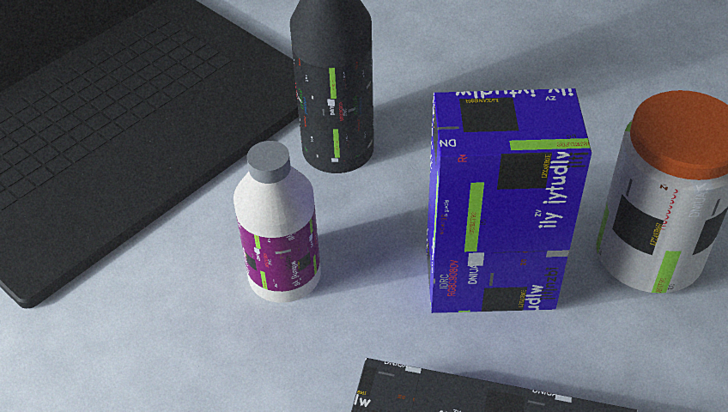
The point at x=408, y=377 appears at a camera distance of 65.1cm.
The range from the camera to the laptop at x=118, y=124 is 86.3cm.
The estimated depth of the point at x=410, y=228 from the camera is 78.8cm.
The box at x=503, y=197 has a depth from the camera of 63.0cm.
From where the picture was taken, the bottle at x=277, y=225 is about 67.0cm away.
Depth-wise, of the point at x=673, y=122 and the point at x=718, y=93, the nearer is the point at x=673, y=122.
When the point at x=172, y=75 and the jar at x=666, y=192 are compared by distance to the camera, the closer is the jar at x=666, y=192.
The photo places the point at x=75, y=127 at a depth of 86.2cm.
